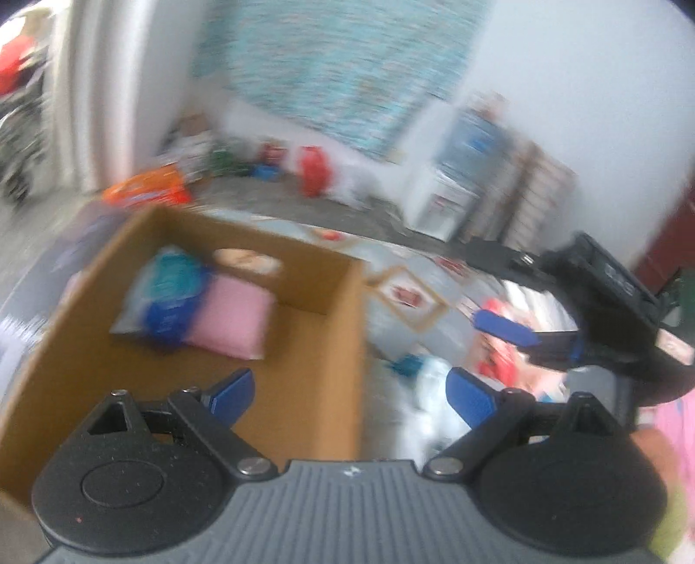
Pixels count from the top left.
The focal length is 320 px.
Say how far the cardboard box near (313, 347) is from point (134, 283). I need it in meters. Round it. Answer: Around 0.25 meters
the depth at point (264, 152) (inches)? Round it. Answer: Around 67 inches
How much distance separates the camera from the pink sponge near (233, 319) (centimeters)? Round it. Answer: Around 38 centimeters
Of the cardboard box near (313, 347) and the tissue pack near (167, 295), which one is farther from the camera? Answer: The cardboard box
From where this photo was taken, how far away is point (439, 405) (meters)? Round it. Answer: Around 0.30 meters
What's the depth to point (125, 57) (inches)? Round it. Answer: Around 32 inches
